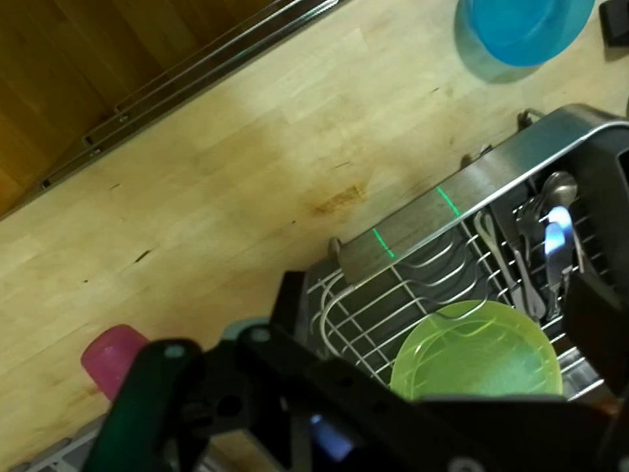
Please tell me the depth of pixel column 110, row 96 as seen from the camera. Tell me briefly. 53.6 inches, roughly.
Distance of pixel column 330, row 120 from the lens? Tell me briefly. Estimated at 19.1 inches.
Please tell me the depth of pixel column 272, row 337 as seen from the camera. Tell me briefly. Maybe 4.5 inches.
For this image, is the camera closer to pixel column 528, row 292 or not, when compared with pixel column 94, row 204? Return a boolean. false
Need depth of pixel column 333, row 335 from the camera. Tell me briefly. It's 22.2 inches away.
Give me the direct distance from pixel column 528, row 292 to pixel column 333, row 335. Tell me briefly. approx 9.6 inches
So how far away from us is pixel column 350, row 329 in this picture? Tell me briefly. 22.2 inches from the camera.
